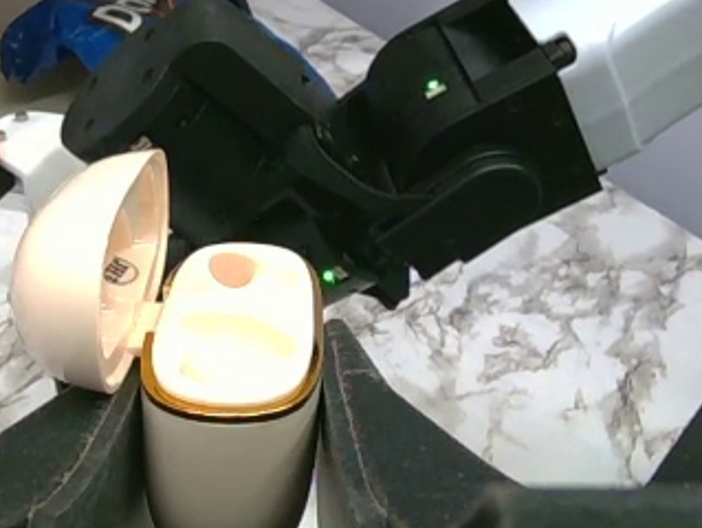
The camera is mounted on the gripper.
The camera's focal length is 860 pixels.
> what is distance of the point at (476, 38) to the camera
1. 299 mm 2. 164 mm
1
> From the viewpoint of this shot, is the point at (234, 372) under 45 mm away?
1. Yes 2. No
2
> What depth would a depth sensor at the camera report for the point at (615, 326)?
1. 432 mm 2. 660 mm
2
